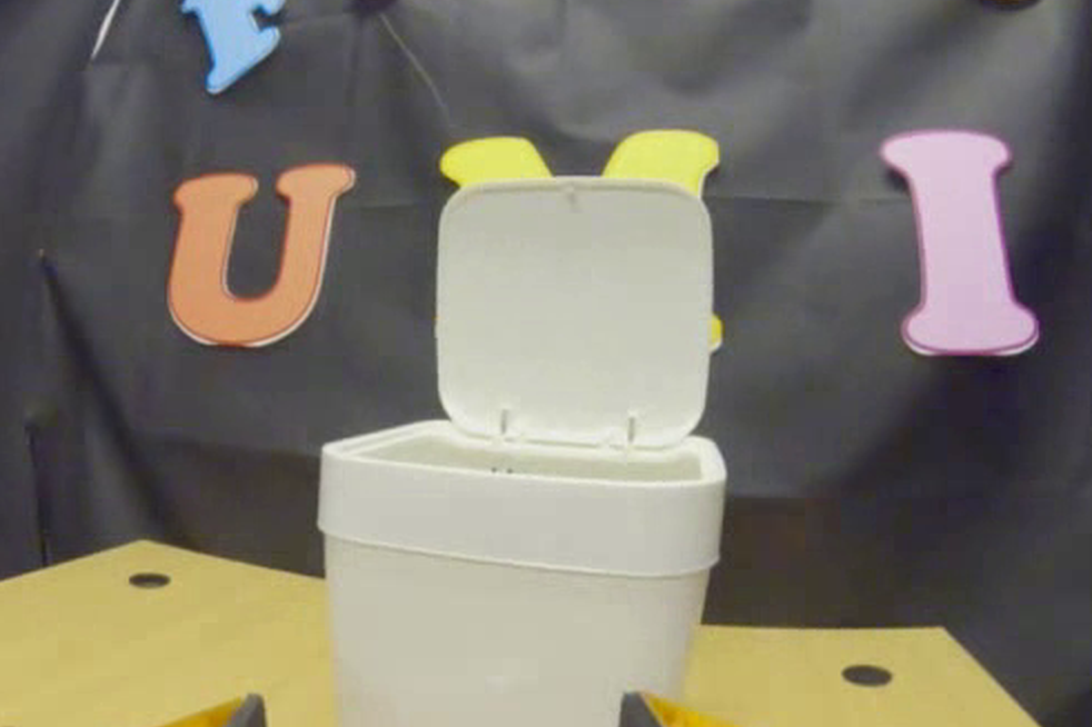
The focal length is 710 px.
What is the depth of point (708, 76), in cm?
77.1
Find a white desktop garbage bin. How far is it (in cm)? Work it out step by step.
Location: (523, 514)
Opposite edges: (321, 511), (716, 539)
Size in pixels = sqrt((716 - 321)^2 + (539 - 511)^2) = 396 px
Actual size ≈ 17.8 cm
Distance from the camera = focal length * actual size / size in pixels = 710 * 17.8 / 396 = 31.9 cm
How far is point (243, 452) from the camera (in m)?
0.974
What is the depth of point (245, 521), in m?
0.979
